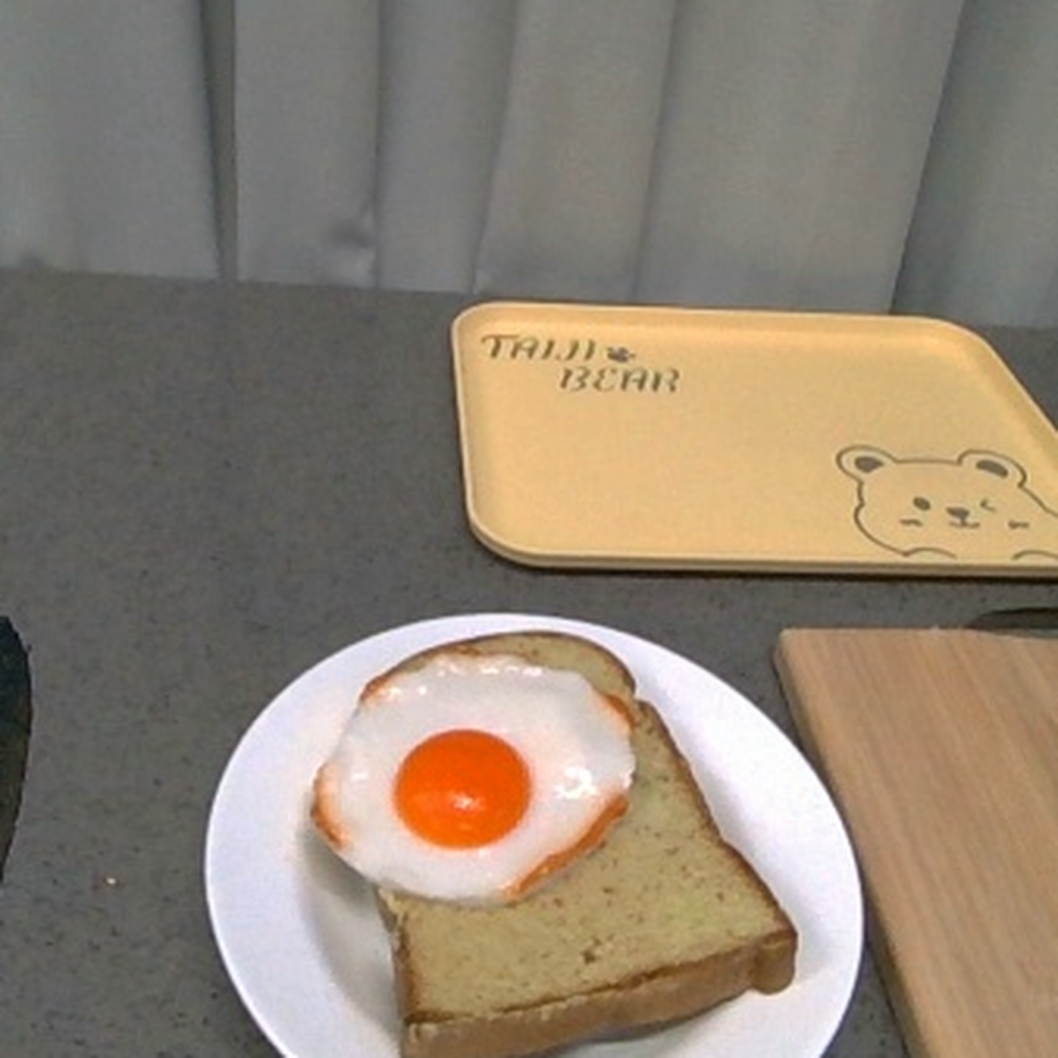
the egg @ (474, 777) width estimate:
8.7 cm.
